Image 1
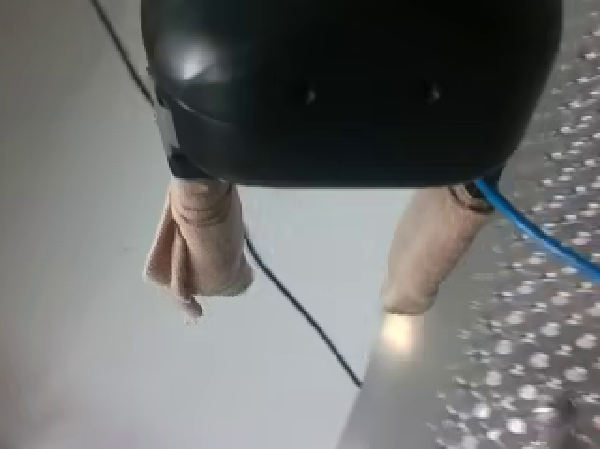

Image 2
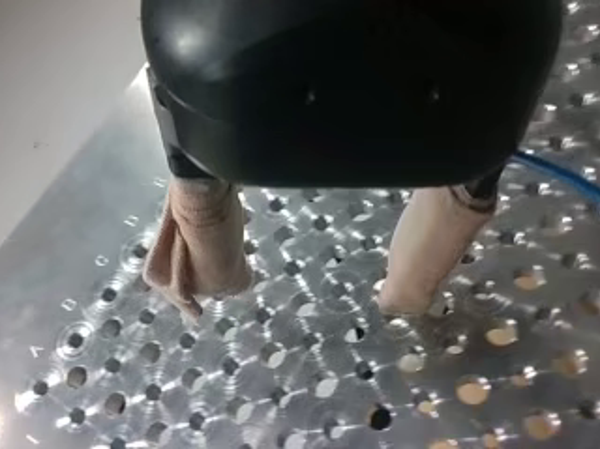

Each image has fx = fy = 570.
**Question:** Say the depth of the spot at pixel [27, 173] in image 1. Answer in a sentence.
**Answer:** The spot at pixel [27, 173] in image 1 sits 1.63 m from the camera.

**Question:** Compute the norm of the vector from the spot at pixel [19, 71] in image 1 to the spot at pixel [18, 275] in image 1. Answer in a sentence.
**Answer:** The spot at pixel [18, 275] in image 1 lies at a distance from the spot at pixel [19, 71] in image 1 of about 0.73 m.

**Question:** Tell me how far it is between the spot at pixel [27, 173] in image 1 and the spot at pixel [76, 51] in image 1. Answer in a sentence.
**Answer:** The estimated distance from the spot at pixel [76, 51] in image 1 to the spot at pixel [27, 173] in image 1 is 0.42 m.

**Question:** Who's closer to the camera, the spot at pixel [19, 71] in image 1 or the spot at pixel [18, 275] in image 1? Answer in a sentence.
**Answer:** Between the spot at pixel [19, 71] in image 1 and the spot at pixel [18, 275] in image 1, the lens is nearest to the spot at pixel [18, 275] in image 1.

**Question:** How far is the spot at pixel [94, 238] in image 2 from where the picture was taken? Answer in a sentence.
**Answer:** The z-distance from the camera to the spot at pixel [94, 238] in image 2 is 0.23 m.

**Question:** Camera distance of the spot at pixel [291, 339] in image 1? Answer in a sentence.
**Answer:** The spot at pixel [291, 339] in image 1 lies at roughly 1.18 m from the camera.

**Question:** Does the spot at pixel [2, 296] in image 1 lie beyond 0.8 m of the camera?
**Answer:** Yes

